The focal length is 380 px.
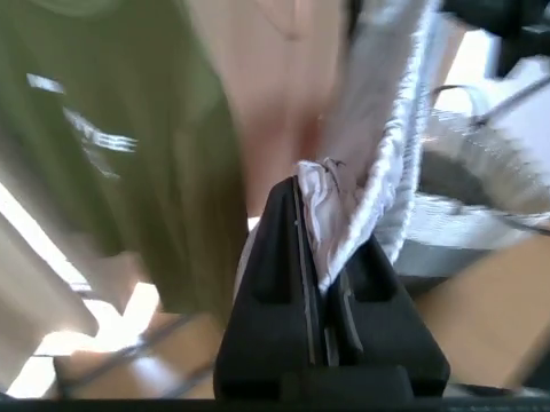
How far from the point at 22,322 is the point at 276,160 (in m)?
0.724

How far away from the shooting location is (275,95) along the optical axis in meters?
0.834

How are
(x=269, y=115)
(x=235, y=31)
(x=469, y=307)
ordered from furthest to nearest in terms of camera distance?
(x=469, y=307) > (x=269, y=115) > (x=235, y=31)

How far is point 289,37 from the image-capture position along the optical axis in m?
0.745

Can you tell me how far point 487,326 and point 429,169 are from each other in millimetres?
478

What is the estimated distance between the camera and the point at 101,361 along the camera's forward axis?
3.116ft

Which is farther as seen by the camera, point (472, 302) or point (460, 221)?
point (472, 302)

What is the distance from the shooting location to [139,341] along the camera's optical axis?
3.221 ft

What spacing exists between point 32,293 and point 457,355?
105.2 cm

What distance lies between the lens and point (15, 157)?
55.5 centimetres

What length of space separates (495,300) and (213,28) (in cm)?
106.3

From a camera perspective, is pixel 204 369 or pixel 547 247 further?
pixel 547 247

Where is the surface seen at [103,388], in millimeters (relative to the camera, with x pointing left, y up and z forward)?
(424, -451, 913)

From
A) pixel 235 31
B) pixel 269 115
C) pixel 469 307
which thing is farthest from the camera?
pixel 469 307

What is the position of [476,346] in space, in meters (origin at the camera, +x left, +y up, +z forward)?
(-0.551, -0.386, 1.010)

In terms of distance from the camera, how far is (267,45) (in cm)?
73.2

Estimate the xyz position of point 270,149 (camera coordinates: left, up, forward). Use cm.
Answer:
(1.3, 14.4, 95.4)

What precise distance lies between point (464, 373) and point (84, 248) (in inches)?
38.48

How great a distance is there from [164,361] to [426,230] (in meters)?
0.716

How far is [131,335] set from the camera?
989 mm

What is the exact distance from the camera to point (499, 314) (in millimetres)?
1068

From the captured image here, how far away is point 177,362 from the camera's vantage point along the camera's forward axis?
95.5cm

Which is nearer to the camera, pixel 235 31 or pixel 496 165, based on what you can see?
pixel 235 31
